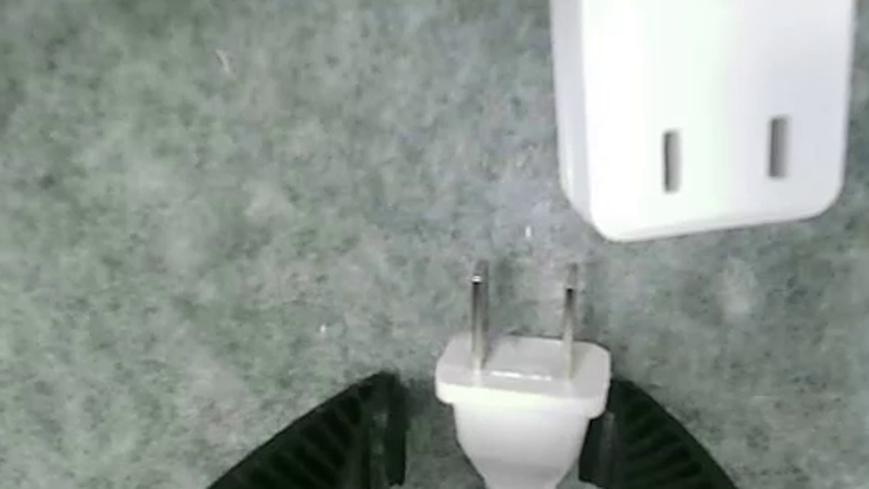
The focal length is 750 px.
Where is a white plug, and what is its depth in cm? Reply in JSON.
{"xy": [524, 398], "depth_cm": 11.0}
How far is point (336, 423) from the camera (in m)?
0.11
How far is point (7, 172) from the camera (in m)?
0.10
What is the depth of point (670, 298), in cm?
11.6
